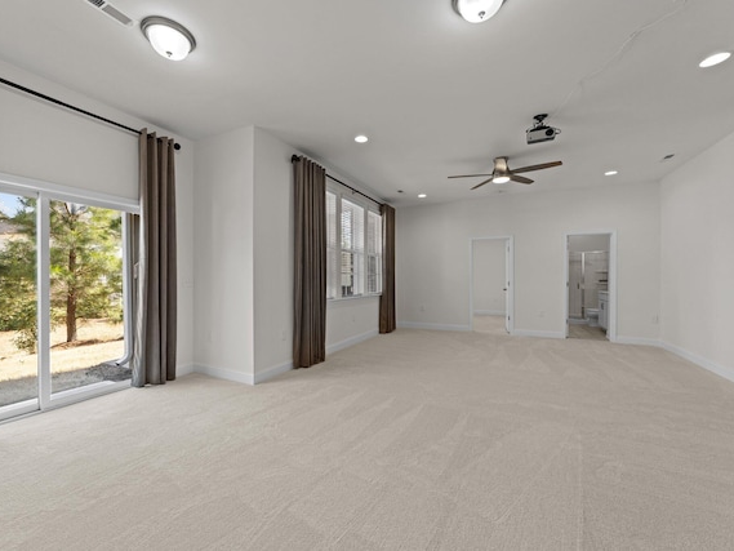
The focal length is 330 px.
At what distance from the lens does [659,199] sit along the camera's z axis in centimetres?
591

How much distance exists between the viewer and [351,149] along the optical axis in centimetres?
431

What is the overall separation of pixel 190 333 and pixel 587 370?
4.95m

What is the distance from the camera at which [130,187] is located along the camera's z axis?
3.40 metres

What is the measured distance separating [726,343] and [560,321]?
2.60m

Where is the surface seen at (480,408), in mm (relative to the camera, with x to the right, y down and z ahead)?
(1005, 1187, 3004)

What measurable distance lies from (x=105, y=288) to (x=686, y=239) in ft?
25.2

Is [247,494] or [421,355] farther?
[421,355]

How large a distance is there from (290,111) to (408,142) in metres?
1.51

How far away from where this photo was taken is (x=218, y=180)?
12.5ft

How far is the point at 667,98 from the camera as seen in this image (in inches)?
124

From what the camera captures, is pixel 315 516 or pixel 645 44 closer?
pixel 315 516

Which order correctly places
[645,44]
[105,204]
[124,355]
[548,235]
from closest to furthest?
[645,44] < [105,204] < [124,355] < [548,235]

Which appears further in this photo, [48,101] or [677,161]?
[677,161]

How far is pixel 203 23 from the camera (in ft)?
6.86

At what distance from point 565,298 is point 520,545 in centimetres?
599

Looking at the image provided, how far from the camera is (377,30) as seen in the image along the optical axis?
2.18 m

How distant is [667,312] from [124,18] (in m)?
7.62

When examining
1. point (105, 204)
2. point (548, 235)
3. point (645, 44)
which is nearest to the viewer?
point (645, 44)

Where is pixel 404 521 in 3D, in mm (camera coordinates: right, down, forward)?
(176, 1190, 1609)

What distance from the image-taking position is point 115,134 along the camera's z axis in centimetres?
324

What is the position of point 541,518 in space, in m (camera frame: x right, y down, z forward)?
(0.85, 1.19, 1.66)

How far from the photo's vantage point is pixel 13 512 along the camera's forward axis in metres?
1.60
